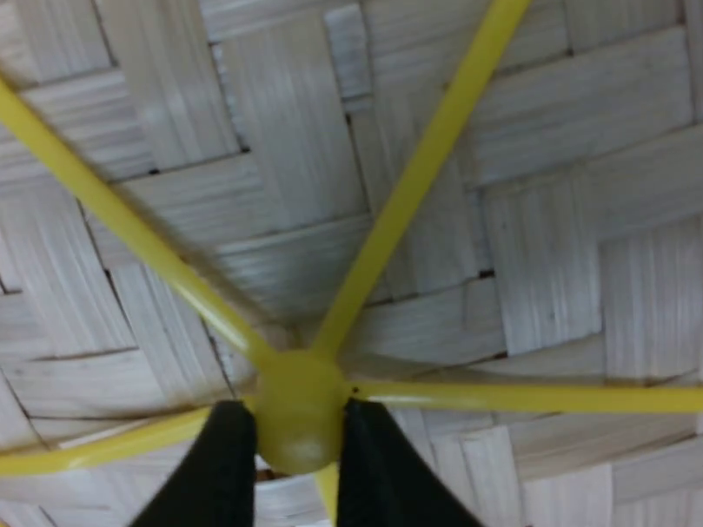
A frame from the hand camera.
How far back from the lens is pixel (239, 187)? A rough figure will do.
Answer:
The depth is 12 cm.
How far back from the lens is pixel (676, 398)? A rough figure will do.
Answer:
The depth is 14 cm.
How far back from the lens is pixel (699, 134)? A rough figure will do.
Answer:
The depth is 12 cm.
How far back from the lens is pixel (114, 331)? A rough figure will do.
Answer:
The depth is 14 cm.
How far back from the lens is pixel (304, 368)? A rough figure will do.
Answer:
The depth is 12 cm.
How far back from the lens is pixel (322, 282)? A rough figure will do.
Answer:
The depth is 13 cm.
